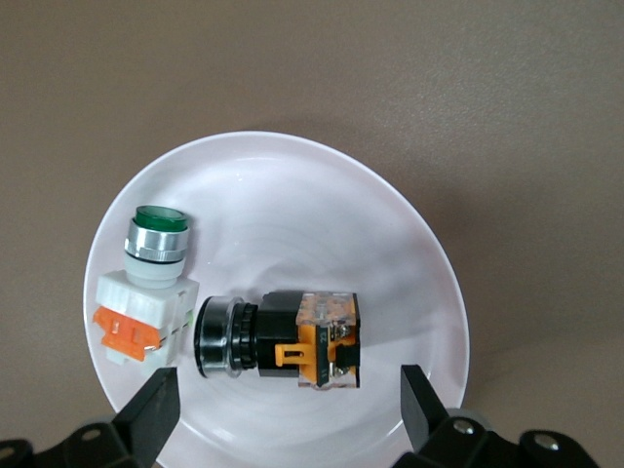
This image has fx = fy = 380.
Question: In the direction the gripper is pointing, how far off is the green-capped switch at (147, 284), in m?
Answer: ~0.014 m

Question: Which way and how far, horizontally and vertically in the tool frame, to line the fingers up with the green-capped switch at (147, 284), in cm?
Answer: 6.6 cm left, then 3.6 cm up

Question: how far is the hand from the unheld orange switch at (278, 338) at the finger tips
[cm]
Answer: ~2.3 cm

